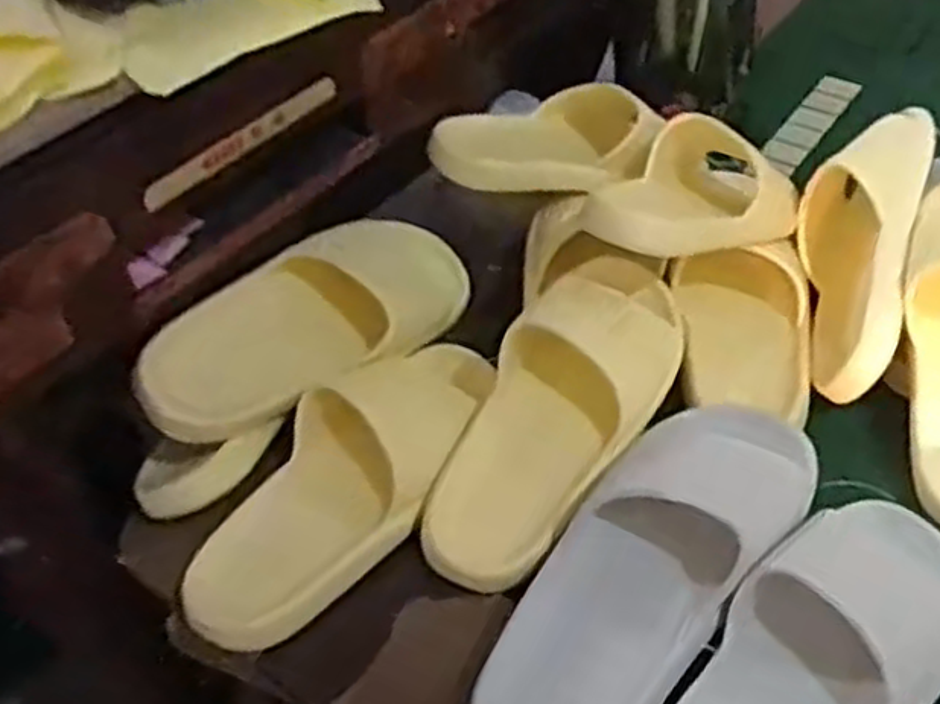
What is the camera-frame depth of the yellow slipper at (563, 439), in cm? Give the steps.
Edges: (655, 277), (435, 572)
Actual span parallel to the image plane ≈ 22.9 cm
Span in the image = √((655 − 435)² + (572 − 277)²) = 368 px
Focal length ≈ 1000 px
Depth = focal length × actual span / span in the image = 1000 × 22.9 / 368 = 62.2 cm
